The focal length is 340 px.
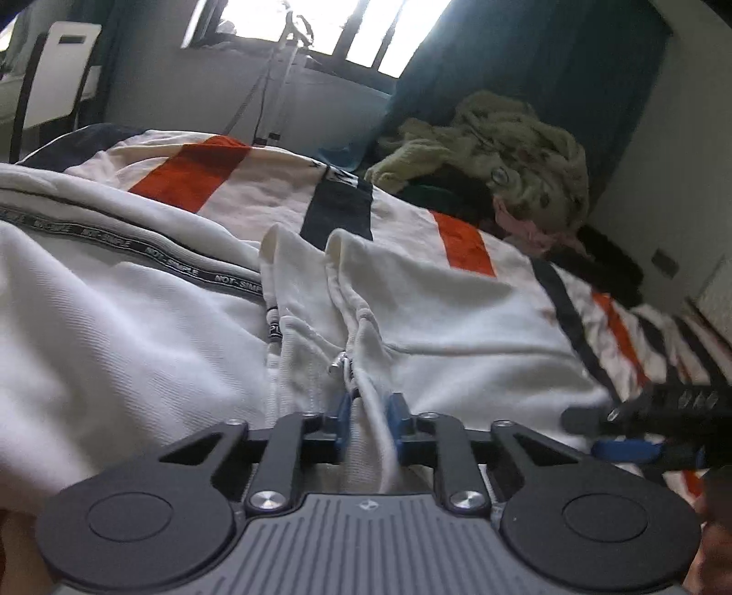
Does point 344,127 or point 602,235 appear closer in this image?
point 344,127

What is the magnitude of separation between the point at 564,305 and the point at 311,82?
4.630ft

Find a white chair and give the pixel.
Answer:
(60, 69)

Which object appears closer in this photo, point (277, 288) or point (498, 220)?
point (277, 288)

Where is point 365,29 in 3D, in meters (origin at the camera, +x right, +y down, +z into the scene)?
(-0.044, -1.430, 1.225)

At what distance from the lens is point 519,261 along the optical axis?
59.3 cm

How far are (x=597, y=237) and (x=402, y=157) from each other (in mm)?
1276

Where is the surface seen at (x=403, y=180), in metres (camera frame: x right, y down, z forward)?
(0.105, -0.502, 1.168)

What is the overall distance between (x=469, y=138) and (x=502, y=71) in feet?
1.577

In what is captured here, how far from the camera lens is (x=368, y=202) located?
19.93 inches

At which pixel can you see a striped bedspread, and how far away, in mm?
[467,247], 532 mm

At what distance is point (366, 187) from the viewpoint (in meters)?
0.547

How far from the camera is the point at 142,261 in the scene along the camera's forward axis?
180 mm

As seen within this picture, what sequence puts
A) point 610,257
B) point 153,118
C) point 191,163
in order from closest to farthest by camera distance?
point 191,163, point 153,118, point 610,257

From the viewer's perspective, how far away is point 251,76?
1.174m

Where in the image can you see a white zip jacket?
[137,330]

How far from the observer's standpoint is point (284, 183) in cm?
43.4

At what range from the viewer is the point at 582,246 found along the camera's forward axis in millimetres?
1332

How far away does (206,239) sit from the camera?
0.694ft

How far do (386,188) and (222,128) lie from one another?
2.776ft
